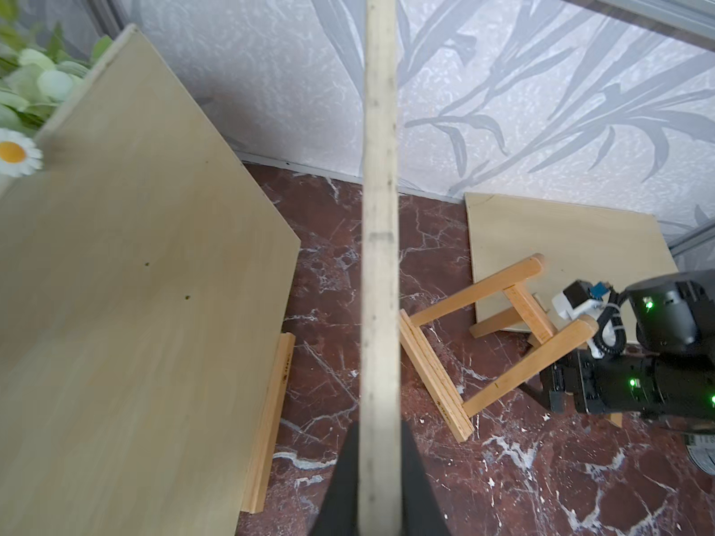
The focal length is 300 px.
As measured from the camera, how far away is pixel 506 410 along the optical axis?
480mm

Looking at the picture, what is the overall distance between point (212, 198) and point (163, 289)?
10.1cm

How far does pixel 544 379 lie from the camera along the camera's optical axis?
13.54 inches

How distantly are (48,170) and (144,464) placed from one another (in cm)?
20.5

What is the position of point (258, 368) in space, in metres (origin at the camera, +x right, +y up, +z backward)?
(-0.122, -0.117, -0.384)

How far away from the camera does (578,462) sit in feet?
1.51

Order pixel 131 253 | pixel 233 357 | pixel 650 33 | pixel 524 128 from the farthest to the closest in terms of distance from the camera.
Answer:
pixel 524 128 > pixel 650 33 > pixel 233 357 > pixel 131 253

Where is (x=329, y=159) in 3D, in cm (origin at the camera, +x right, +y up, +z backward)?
(-5.6, 21.2, -63.0)

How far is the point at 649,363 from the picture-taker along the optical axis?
28.4cm

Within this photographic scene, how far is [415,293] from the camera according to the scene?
54.6cm

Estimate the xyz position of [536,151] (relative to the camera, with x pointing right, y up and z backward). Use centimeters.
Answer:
(34.7, 21.2, -55.8)

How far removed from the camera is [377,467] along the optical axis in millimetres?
64

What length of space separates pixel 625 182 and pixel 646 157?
6.2cm

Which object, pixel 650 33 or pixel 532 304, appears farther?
pixel 650 33

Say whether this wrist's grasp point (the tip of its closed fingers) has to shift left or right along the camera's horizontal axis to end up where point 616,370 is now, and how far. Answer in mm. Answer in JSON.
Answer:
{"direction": "right", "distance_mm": 274}

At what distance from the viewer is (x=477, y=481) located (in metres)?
0.43

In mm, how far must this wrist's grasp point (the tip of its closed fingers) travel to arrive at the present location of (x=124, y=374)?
225

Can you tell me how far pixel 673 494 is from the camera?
1.508ft

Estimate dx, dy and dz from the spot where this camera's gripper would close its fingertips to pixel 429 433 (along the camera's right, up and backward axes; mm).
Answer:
(103, -184, -355)

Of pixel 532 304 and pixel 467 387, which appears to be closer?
pixel 532 304

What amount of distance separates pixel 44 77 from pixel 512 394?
62.9 centimetres

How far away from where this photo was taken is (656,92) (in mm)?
442

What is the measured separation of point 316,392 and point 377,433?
1.370 feet

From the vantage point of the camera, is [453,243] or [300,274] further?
[453,243]

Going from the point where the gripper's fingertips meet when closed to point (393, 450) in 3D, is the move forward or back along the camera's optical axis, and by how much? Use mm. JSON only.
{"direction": "back", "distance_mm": 30}

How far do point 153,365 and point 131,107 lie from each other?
189 mm

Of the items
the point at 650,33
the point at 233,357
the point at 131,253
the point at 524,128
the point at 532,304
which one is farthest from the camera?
the point at 524,128
